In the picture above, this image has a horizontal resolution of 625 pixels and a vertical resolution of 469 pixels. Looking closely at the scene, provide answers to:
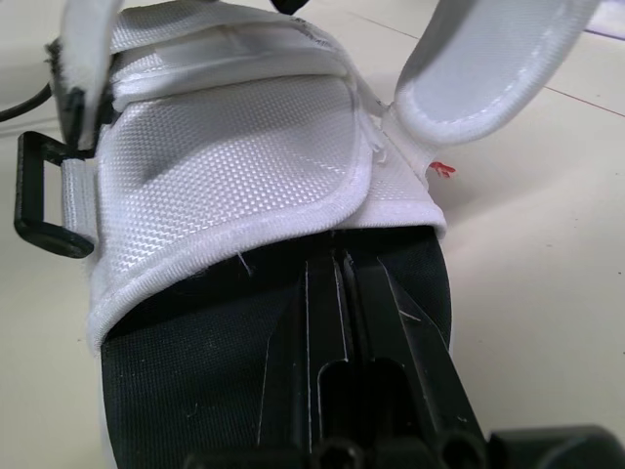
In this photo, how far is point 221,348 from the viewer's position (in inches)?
3.43

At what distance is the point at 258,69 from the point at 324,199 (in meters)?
0.043

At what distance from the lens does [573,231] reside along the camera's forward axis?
0.505ft

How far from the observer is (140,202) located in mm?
81

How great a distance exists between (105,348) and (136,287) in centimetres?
2.2

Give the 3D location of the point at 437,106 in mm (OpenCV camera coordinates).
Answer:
(32, -34, 98)

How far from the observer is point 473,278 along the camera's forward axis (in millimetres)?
134

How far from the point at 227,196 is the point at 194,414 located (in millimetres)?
50

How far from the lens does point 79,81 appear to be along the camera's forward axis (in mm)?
91

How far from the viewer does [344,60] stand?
109mm

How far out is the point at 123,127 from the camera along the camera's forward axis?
89 mm

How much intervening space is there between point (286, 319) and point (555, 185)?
16.2 centimetres

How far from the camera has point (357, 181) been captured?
0.087 m

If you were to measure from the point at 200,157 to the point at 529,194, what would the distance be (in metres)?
0.149

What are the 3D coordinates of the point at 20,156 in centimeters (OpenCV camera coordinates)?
(-6.7, -1.8, 8.5)

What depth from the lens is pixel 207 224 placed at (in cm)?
7.6

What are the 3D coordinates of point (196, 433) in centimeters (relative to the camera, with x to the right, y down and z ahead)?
(-2.6, 4.4, 8.4)

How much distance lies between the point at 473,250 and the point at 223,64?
0.109 meters
